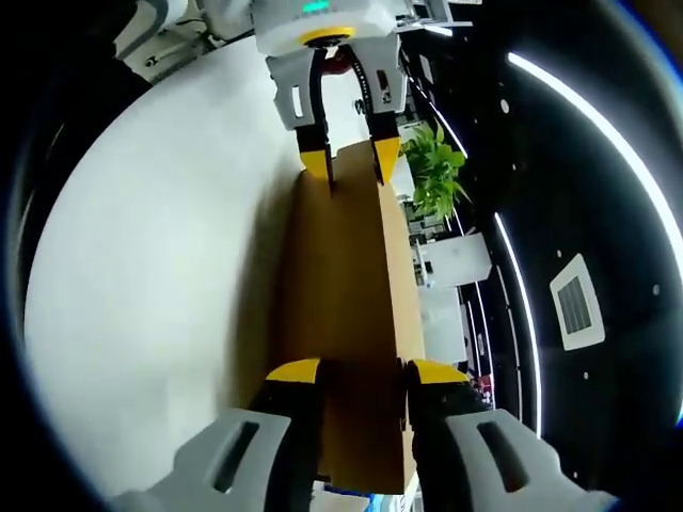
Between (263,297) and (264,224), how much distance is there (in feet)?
0.201

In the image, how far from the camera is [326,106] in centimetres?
40.7

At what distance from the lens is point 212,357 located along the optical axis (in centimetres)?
10.3

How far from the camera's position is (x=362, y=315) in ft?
0.406

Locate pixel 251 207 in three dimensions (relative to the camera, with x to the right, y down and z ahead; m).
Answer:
(-0.086, -0.043, 0.165)

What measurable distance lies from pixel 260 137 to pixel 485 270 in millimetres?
5787

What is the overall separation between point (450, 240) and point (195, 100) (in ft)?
18.781

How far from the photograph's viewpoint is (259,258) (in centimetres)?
16.5

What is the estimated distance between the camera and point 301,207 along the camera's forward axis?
0.658 feet

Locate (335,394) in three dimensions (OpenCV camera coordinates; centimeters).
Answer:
(-1.2, 7.3, 10.7)

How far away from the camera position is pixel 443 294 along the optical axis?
1248mm

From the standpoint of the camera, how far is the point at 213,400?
3.62 inches

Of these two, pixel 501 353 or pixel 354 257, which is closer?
pixel 354 257

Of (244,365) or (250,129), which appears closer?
(244,365)

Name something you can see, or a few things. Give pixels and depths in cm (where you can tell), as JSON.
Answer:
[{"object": "lid", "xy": [342, 289], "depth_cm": 13.8}, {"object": "green plant", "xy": [432, 172], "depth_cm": 71.3}, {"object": "table", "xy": [151, 268]}]

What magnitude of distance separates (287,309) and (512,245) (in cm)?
434.9

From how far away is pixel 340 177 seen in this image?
197 millimetres

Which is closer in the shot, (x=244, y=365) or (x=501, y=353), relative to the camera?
(x=244, y=365)
